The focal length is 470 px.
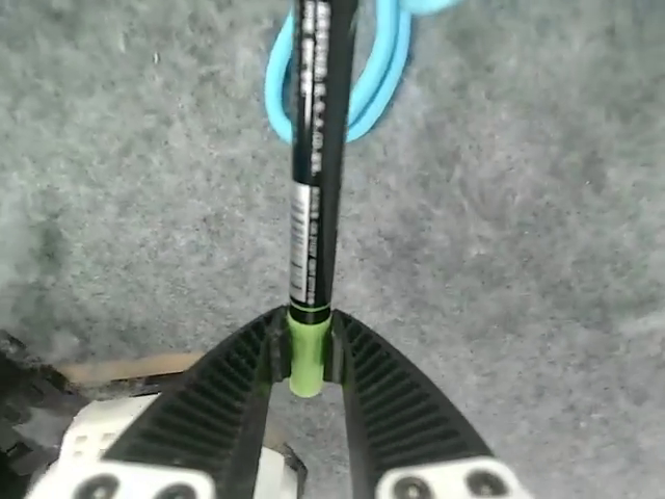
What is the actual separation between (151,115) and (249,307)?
0.077 meters

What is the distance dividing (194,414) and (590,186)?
0.488ft

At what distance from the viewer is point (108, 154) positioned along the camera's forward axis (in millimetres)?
158

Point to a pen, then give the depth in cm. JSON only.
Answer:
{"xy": [317, 166], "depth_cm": 9.5}

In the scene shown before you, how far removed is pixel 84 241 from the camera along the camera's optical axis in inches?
6.72

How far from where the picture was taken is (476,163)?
6.37 inches

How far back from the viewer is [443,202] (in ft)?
0.548

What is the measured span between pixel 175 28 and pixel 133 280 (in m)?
0.090

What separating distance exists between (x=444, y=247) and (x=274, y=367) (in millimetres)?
86

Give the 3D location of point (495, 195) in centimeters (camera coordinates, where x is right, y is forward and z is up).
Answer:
(5.4, 16.7, 1.9)

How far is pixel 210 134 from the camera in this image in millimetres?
156

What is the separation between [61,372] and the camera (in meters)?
0.194

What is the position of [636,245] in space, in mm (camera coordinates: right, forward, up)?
(109, 176, 2)

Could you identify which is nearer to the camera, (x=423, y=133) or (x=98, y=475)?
(x=98, y=475)

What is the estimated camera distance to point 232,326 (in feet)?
0.613

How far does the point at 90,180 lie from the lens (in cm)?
16.2

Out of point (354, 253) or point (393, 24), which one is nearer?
point (393, 24)

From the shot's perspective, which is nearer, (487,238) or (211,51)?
(211,51)
